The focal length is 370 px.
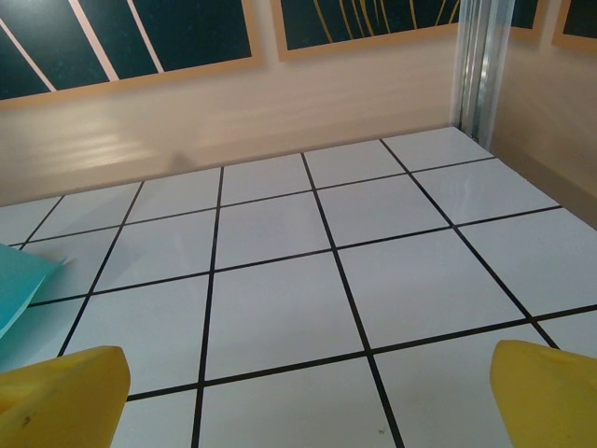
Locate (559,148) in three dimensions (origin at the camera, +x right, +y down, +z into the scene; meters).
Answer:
(0.257, -0.078, 0.358)

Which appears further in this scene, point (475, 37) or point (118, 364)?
point (475, 37)

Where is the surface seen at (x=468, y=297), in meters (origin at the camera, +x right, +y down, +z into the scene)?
(0.112, 0.046, 0.241)

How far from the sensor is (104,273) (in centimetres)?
31.3

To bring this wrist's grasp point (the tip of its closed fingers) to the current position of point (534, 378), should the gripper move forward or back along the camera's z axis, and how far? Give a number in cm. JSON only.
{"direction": "back", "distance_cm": 1.7}

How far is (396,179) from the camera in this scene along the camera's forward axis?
0.377 metres

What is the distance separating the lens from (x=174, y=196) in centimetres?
40.9

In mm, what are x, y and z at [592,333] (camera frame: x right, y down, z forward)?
(167, 60, 207)

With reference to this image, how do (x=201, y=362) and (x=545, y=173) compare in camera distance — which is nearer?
(x=201, y=362)

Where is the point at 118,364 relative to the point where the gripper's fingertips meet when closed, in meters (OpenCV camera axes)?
(-0.047, 0.000, -0.002)

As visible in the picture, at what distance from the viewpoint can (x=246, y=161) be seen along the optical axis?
489 millimetres

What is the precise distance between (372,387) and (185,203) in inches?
10.86

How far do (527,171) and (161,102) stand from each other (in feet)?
1.417

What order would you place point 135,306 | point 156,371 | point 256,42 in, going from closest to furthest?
point 156,371
point 135,306
point 256,42

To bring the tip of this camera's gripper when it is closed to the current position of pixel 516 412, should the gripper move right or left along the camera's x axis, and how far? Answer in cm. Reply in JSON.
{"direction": "right", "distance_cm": 4.8}

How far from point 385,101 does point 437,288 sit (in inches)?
11.92

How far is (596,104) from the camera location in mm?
315

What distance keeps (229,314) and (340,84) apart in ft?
1.073

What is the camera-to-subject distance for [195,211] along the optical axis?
37.8cm

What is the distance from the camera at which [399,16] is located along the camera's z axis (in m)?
0.428

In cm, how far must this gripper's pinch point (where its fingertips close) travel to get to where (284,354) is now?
13.8

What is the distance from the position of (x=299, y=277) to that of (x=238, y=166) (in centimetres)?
21.9

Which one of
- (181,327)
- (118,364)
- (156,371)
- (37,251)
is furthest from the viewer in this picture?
(37,251)

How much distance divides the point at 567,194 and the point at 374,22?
0.919ft

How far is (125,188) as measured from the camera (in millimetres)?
445

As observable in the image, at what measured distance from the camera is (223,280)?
0.939 feet
